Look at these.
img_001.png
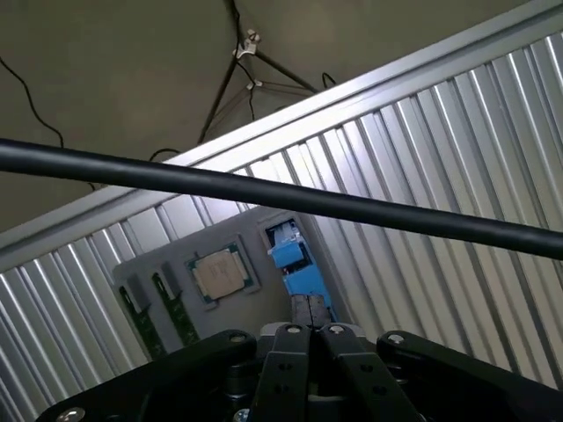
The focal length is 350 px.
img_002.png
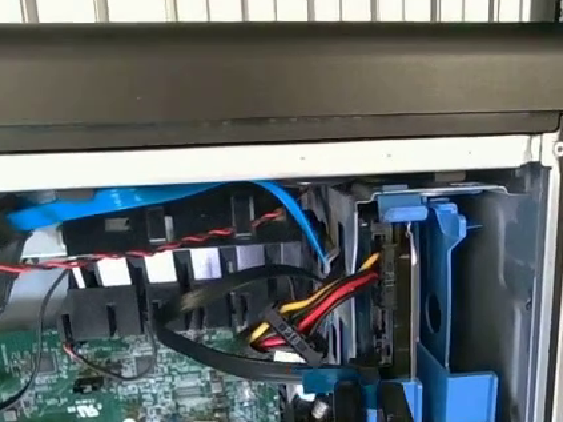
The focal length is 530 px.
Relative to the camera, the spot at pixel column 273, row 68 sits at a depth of 16.5 cm.
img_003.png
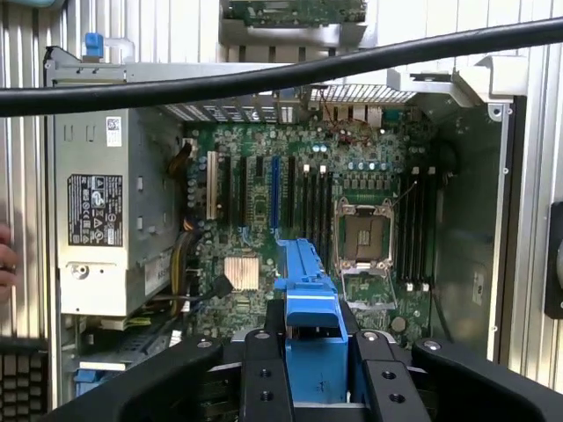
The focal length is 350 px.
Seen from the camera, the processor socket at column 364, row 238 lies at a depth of 45.3 cm.
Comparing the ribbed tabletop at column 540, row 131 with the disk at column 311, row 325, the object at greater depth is the ribbed tabletop.
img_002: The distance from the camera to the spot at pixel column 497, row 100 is 17.1 cm.
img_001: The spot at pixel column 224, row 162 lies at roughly 34.8 cm from the camera.
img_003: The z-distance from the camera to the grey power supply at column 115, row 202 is 30.9 cm.
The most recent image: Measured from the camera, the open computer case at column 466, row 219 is 36.8 cm away.
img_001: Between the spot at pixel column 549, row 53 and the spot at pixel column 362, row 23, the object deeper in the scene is the spot at pixel column 362, row 23.
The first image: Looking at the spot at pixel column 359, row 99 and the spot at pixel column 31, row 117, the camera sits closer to the spot at pixel column 359, row 99.
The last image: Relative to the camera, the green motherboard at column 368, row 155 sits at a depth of 44.7 cm.
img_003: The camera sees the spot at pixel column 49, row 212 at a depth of 30.6 cm.
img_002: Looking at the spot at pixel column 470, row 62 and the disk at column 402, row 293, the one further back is the disk at column 402, row 293.
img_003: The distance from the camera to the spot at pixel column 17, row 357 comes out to 46.4 cm.
